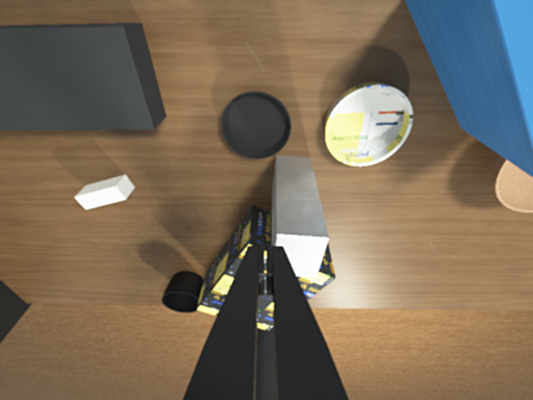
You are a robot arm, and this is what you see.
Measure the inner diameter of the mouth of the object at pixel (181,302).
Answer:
Approx. 66 mm.
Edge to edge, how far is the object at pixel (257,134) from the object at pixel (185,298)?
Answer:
Approx. 266 mm.
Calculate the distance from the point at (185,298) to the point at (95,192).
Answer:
Approx. 266 mm.
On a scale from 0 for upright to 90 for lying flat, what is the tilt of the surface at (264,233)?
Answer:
Approx. 0 degrees.
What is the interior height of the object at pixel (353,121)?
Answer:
Approx. 12 mm.
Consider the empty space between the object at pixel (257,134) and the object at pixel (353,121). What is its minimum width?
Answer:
Approx. 38 mm.
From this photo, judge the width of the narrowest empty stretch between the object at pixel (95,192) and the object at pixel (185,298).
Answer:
Approx. 182 mm.
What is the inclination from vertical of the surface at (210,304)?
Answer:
Approx. 90 degrees.
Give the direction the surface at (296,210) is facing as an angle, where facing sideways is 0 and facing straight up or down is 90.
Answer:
Approx. 0 degrees.
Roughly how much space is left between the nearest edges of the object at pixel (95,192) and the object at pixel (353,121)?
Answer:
Approx. 261 mm.
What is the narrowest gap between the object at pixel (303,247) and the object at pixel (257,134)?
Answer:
Approx. 7 mm.
